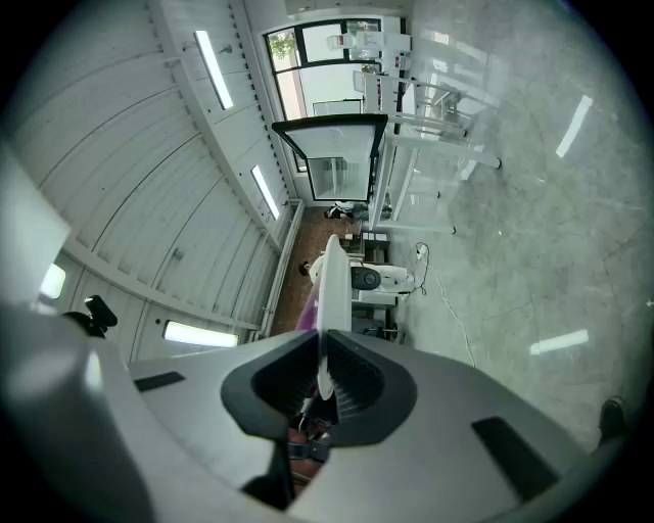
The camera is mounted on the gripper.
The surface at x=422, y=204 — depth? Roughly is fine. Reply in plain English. Seen from the camera, the surface at x=422, y=204 lies at a depth of 180 cm.
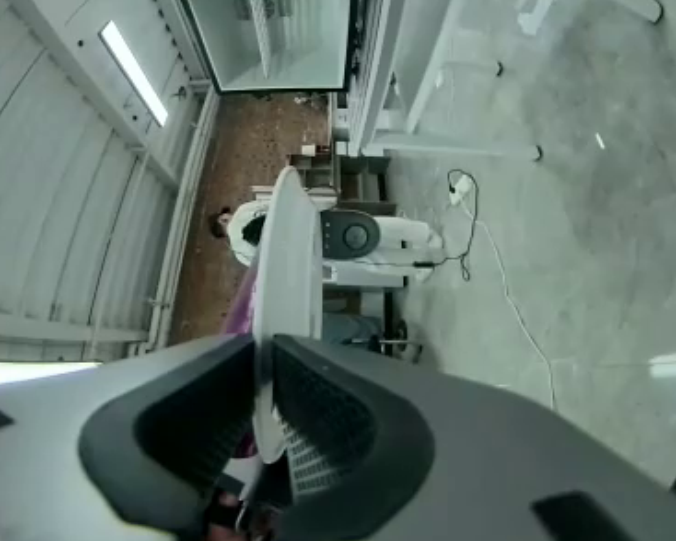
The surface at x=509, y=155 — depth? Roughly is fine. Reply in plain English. Seen from the camera, the surface at x=509, y=155 lies at a depth of 100 cm.
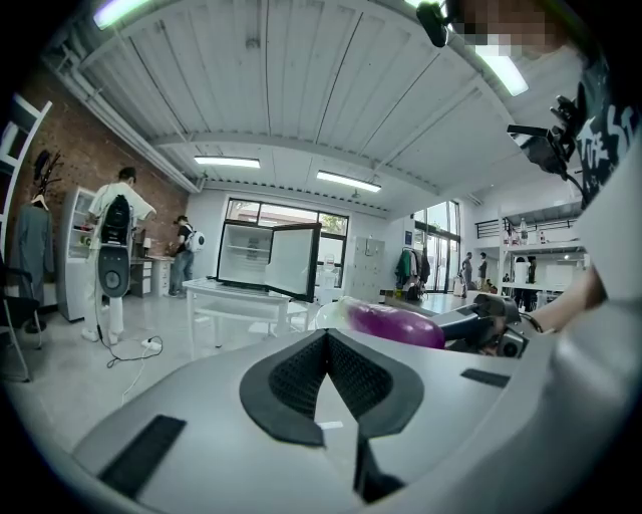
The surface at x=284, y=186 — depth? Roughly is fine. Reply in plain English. Seen from the camera, the surface at x=284, y=186 lies at a depth of 370 cm.
